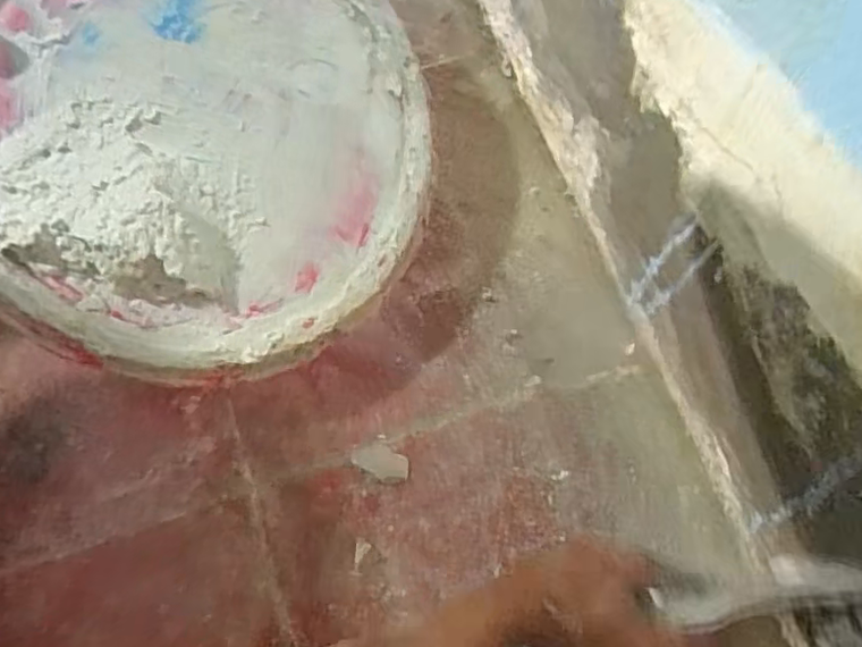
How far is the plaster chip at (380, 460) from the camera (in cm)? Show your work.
Edges: (357, 449), (407, 479)
Actual size ≈ 4.3 cm
Size in the image = sqrt((407 - 357)^2 + (479 - 449)^2) = 58 px
Focal length ≈ 680 px
Distance from the camera = focal length * actual size / size in the image = 680 * 4.3 / 58 = 50.4 cm
